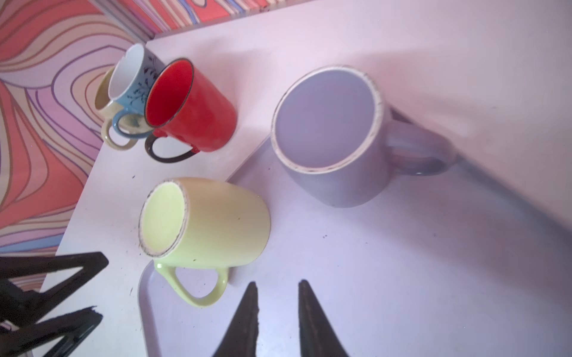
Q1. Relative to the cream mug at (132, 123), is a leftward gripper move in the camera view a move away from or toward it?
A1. Toward.

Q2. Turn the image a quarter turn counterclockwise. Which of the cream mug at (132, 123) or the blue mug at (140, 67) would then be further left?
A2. The blue mug.

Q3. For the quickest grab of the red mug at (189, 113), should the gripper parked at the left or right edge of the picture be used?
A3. Left.

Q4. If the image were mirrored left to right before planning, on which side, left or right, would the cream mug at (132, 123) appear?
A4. Right.

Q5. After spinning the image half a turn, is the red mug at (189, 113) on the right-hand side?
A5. Yes.

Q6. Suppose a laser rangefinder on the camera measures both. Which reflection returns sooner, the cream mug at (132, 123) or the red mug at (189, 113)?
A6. The red mug.

